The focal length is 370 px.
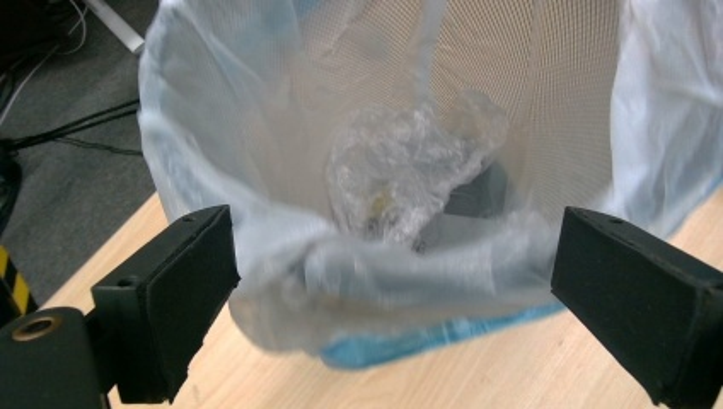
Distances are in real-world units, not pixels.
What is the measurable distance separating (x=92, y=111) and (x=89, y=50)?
1.103 feet

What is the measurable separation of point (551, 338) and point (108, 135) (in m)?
1.572

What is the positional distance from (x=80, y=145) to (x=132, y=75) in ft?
1.092

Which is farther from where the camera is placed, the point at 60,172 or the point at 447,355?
the point at 60,172

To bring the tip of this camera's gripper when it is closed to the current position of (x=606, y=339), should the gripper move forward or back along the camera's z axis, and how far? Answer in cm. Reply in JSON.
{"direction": "back", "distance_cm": 3.3}

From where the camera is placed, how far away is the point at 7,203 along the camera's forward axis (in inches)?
52.08

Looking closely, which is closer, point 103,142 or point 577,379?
point 577,379

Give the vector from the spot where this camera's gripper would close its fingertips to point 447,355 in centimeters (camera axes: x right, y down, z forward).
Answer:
(7.1, 13.5, 23.5)

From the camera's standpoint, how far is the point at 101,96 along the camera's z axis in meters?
1.447

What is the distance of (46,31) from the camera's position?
4.834ft

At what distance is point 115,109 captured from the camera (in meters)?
1.408

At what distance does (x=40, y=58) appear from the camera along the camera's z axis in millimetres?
1553

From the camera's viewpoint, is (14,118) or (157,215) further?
(14,118)

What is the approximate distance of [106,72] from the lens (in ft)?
4.888

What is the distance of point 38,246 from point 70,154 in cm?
35.2

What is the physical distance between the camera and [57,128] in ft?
4.679

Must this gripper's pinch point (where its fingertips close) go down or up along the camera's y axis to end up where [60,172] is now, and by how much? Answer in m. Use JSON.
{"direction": "up", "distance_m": 0.125}

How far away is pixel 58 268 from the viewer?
1.211 meters

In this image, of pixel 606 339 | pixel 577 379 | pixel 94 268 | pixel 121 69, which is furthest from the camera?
pixel 121 69

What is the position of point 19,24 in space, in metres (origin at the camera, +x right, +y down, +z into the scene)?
(-1.314, -0.692, 1.418)

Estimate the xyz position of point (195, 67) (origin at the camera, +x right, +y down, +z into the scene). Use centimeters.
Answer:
(-8.2, -6.8, 18.1)

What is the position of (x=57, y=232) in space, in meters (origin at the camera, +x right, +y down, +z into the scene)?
(-1.047, 0.096, 1.261)

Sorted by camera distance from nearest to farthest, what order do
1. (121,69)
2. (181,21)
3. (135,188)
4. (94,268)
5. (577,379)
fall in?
1. (181,21)
2. (577,379)
3. (94,268)
4. (135,188)
5. (121,69)

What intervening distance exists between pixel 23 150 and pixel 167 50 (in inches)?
69.08

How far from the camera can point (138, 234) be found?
45.4cm

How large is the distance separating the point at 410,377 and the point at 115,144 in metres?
1.440

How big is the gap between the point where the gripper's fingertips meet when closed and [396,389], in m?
0.286
